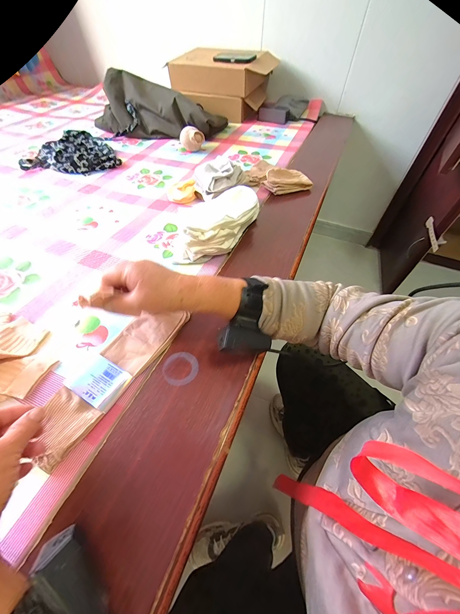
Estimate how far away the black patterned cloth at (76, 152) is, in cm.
81.6
